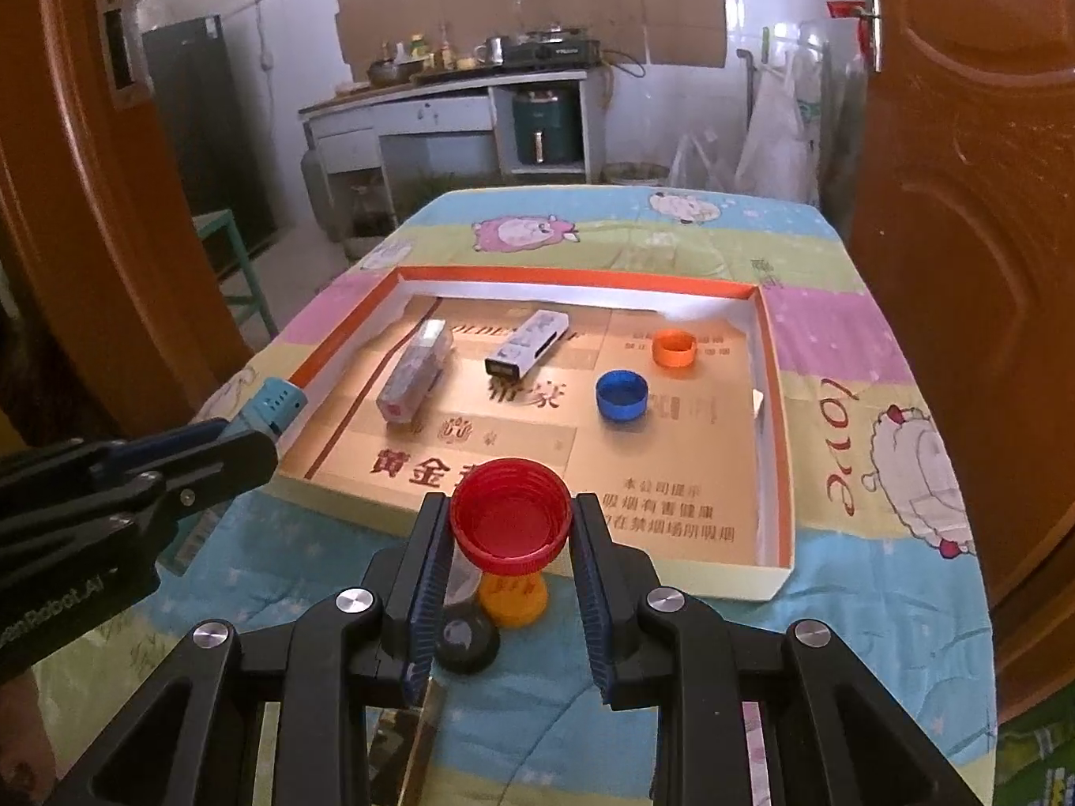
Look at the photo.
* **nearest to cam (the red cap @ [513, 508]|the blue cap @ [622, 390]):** the red cap
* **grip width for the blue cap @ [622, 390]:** 3 centimetres
